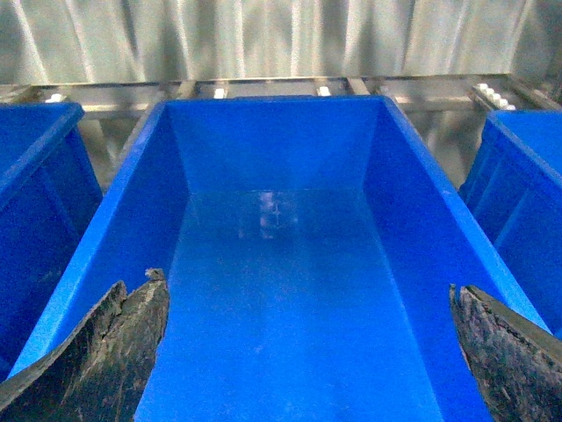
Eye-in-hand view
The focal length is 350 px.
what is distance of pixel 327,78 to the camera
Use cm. The camera is 111.2 centimeters from pixel 327,78.
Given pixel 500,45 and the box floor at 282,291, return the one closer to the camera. Pretty sure it's the box floor at 282,291.
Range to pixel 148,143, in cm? 44.2 centimeters, roughly.
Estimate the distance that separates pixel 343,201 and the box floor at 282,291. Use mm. Close to 238 millimeters.
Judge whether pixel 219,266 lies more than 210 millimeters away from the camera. Yes
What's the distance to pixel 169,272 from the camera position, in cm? The camera is 49.5 centimeters from pixel 169,272.
